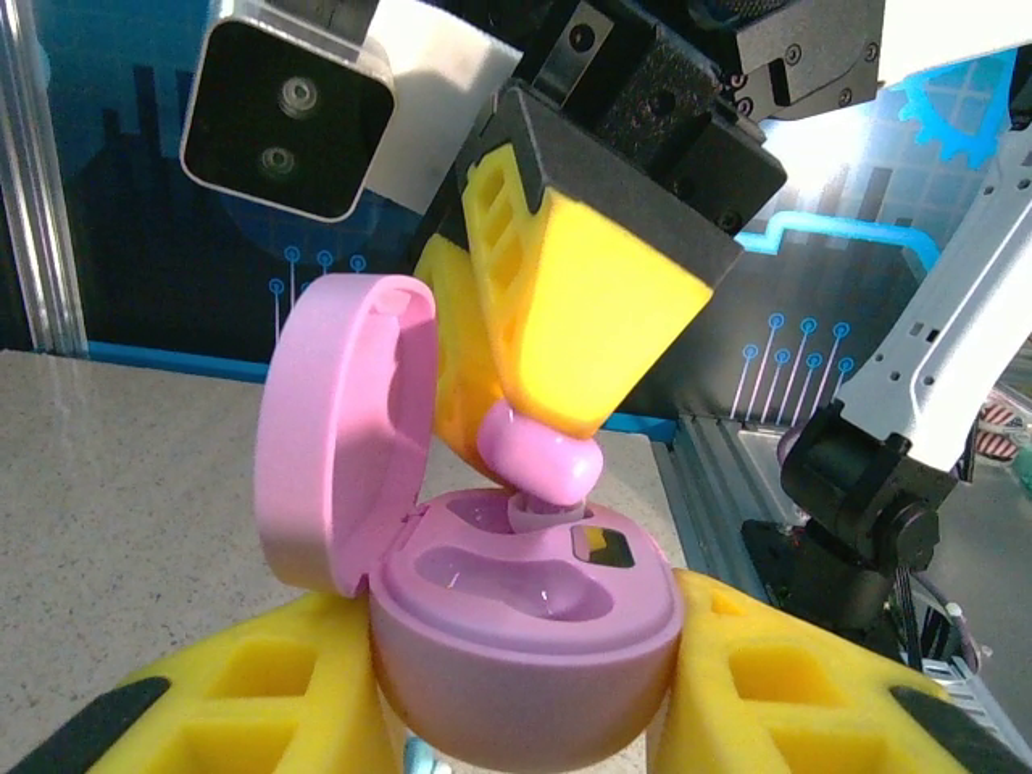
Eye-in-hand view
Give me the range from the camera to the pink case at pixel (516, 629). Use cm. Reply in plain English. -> The pink case at pixel (516, 629) sits 6 cm from the camera.
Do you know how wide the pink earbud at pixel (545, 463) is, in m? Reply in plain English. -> From the image, the width of the pink earbud at pixel (545, 463) is estimated at 0.01 m.
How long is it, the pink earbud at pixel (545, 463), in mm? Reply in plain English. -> The longest measurement of the pink earbud at pixel (545, 463) is around 20 mm.
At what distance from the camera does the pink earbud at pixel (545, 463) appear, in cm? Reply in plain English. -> Relative to the camera, the pink earbud at pixel (545, 463) sits at a depth of 9 cm.
